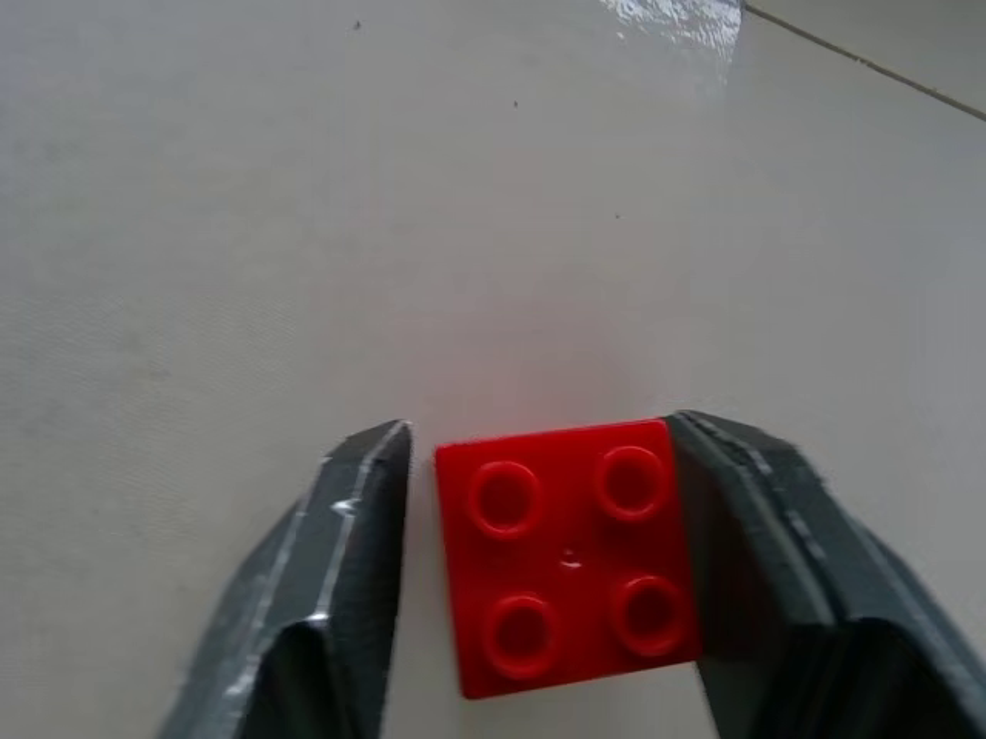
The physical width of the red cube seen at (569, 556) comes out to 3 centimetres.
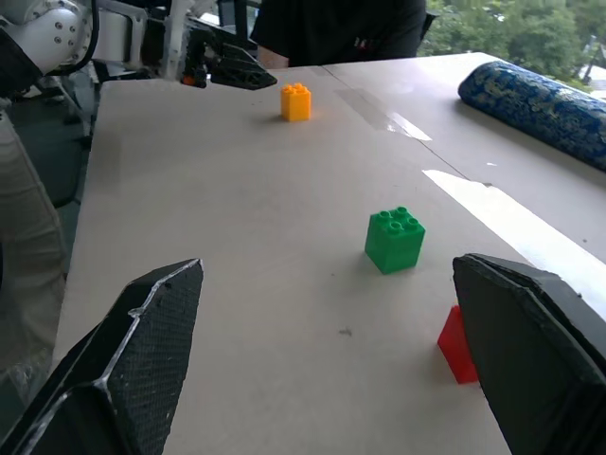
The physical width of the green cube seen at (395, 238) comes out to 4 centimetres.
